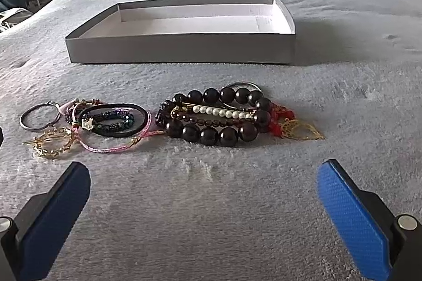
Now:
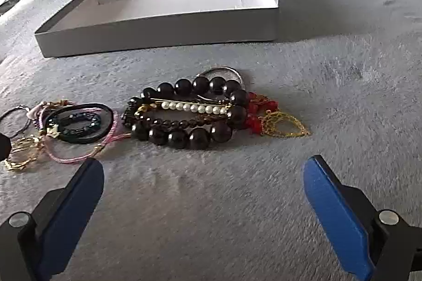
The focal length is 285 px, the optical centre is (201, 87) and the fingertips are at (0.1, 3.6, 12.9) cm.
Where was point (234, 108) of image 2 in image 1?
[260, 113]
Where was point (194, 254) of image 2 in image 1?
[228, 229]
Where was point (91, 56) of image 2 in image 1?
[119, 66]
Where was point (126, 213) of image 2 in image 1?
[163, 196]
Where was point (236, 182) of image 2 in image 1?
[262, 173]
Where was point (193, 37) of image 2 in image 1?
[215, 55]
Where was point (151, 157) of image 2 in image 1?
[184, 151]
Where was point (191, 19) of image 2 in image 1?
[214, 38]
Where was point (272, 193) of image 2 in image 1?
[293, 182]
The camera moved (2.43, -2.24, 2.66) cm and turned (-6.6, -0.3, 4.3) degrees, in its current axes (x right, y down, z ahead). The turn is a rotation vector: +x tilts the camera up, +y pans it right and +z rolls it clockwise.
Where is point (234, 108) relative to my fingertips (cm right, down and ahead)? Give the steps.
Match in image 1: (260, 113)
Lens distortion: small
Without the rotation = (260, 113) rotated by (6.6, 0.3, -4.3) degrees = (262, 76)
Parallax in y = 76 − 108 = -32 px
Pixels from centre = 76 − 87 = -11 px
Depth = (focal length × move down − pixels from centre × move ahead) / parallax = (285 × (-2.24) − (-11) × 2.66) / (-32) = (-638.4 − (-29.26)) / (-32) = -609.14 / (-32) = 19.0 cm
Right of the camera = (x − centre x) × depth / focal length = (234 − 201) × 19.0 / 285 = 2.2 cm
Down from the camera = (y − centre y) × depth / focal length = (108 − 87) × 19.0 / 285 = 1.4 cm
From the fingertips = (right, down, depth) − fingertips = (2.2, 1.4, 19.0) − (0.1, 3.6, 12.9) = (2.1, -2.2, 6.1) cm
Would the fingertips close on that exact spot? no
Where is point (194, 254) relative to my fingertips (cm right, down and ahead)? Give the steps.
Match in image 1: (228, 229)
Lens distortion: too large to triangulate
Estimated depth ≈ 12.4 cm
Right of the camera ≈ -0.3 cm
Down from the camera ≈ 8.3 cm
From the fingertips = (right, down, depth) − fingertips = (-0.3, 8.3, 12.4) − (0.1, 3.6, 12.9) = (-0.4, 4.7, -0.5) cm
Would the fingertips close on that exact spot? no
